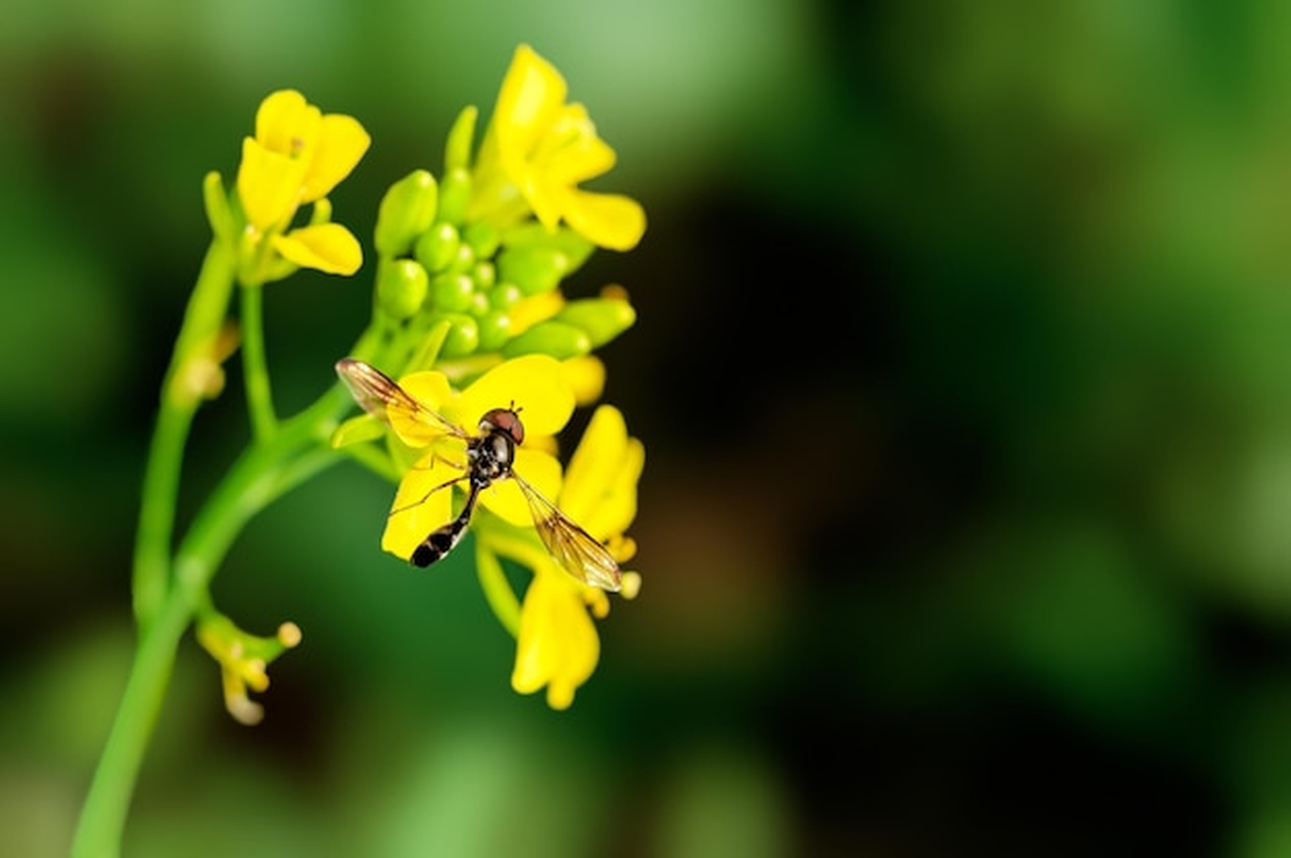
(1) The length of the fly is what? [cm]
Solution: 1.7 cm.
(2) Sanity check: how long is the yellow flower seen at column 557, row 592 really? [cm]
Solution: 1.4 cm.
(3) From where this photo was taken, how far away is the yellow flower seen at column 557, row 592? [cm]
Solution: 12.2 cm.
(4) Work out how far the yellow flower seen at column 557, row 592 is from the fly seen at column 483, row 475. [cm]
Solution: 0.8 cm.
